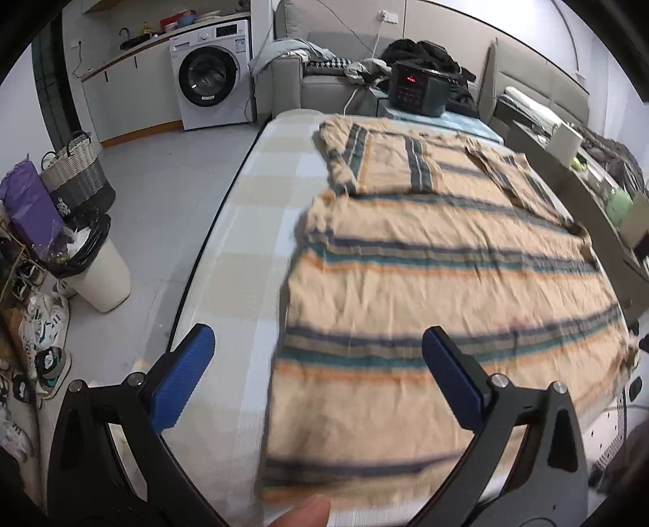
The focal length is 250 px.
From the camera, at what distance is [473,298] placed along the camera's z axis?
0.238m

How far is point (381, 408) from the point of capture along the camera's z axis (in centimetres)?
17.1

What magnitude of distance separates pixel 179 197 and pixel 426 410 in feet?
4.849

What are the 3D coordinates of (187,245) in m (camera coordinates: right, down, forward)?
(-0.590, -0.058, 1.010)

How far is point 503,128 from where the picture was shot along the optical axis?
1764 millimetres

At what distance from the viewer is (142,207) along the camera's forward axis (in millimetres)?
1191

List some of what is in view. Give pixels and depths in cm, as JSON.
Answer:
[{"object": "checked worktop", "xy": [260, 227], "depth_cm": 30.7}, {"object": "striped shirt", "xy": [438, 284], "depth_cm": 25.1}]

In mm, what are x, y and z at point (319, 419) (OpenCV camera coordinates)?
(1, 126, 165)

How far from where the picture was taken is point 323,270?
0.258 meters

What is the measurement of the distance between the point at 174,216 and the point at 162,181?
1.498 ft

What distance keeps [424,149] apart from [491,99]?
2.601 m

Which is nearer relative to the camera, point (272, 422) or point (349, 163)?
point (272, 422)

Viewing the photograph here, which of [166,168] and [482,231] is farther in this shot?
[166,168]

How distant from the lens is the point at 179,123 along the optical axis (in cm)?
192.3

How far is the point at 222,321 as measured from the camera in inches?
8.78

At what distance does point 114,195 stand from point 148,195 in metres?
0.308

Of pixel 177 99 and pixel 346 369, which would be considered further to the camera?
pixel 177 99

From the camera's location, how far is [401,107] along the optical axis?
991 millimetres
